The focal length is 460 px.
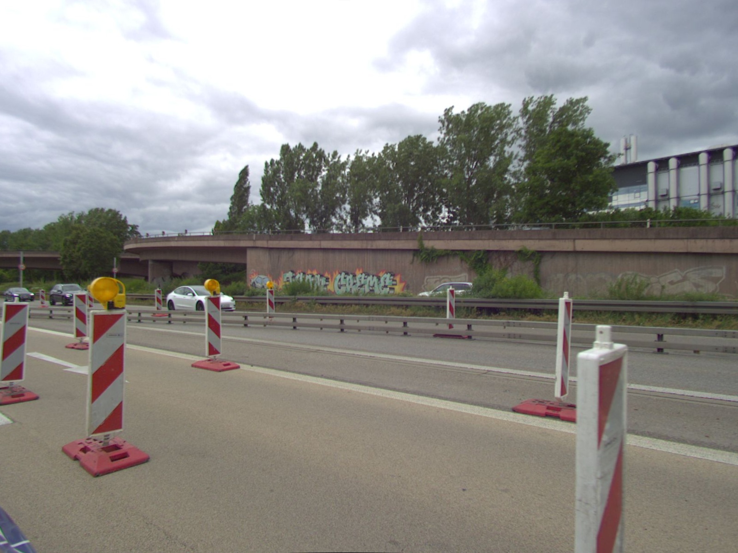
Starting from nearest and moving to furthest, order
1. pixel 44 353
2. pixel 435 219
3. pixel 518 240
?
pixel 44 353, pixel 518 240, pixel 435 219

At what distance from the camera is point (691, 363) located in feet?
27.0

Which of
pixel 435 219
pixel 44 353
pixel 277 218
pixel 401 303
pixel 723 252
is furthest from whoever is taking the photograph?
pixel 277 218

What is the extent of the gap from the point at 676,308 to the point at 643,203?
109ft

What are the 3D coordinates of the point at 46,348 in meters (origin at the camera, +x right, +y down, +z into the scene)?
(-7.98, 1.72, 11.01)

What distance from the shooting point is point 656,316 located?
45.6 ft

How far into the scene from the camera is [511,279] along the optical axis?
16319mm

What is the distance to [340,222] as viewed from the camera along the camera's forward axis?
200 ft

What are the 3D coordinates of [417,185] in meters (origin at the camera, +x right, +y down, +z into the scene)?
(5.53, -10.20, 53.32)

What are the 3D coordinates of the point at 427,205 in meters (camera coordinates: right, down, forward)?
(7.45, -8.93, 59.78)

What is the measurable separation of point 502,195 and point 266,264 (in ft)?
78.6

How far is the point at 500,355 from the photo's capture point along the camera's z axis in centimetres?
940

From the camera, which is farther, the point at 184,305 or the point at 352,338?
the point at 184,305

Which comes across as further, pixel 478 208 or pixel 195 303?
pixel 478 208

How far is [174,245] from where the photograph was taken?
2155 inches

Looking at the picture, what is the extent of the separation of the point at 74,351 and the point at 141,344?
168 cm

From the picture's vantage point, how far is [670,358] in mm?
8864

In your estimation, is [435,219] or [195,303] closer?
[195,303]

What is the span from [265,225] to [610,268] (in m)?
50.3

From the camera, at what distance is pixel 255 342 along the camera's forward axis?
1192 centimetres

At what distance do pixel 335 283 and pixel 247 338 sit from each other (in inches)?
994

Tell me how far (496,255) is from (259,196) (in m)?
44.9

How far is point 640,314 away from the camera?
46.2 feet
